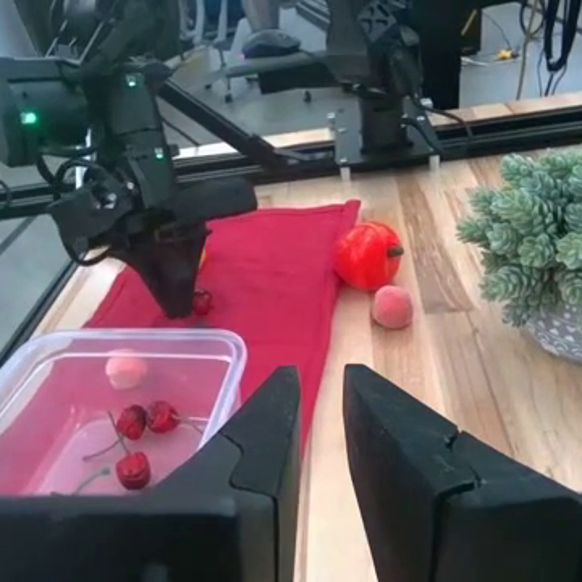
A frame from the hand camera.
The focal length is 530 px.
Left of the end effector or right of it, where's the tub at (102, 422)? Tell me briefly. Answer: From what I can see, left.
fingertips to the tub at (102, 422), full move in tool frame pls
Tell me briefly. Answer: It's 13.6 cm left, 17.0 cm down and 23.3 cm forward.
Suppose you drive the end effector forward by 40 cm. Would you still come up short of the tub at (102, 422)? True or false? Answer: False.
